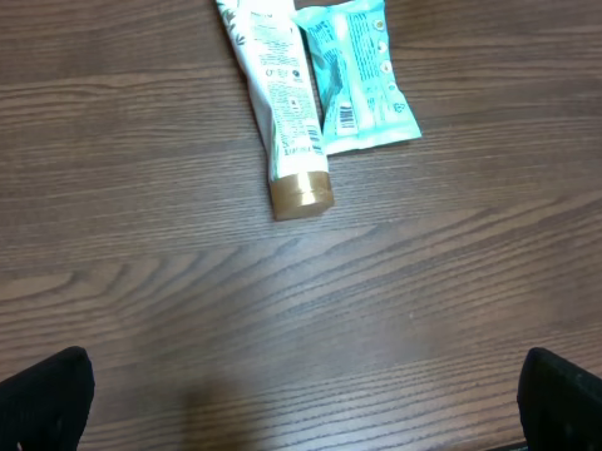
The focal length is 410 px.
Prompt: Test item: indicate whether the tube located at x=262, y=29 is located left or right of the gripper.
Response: left

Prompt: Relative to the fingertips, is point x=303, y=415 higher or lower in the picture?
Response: lower

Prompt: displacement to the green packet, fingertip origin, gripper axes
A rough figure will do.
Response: 2 inches right, 0 inches up and 11 inches forward

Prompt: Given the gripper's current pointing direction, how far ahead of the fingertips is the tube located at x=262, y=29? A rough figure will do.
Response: approx. 12 inches

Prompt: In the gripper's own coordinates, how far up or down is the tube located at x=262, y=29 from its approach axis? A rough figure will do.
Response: 3 inches up

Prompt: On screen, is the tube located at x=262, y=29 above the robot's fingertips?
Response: yes

